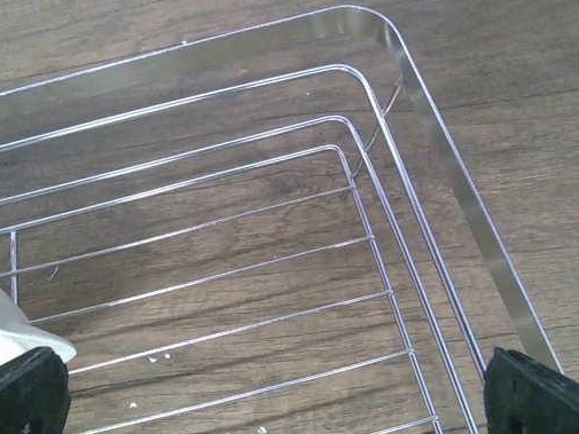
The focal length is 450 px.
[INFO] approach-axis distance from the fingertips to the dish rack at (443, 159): 86 mm
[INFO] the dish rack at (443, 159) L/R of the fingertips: Right
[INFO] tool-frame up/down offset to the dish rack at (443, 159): Up 21 mm
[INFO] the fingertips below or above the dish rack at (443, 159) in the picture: Below
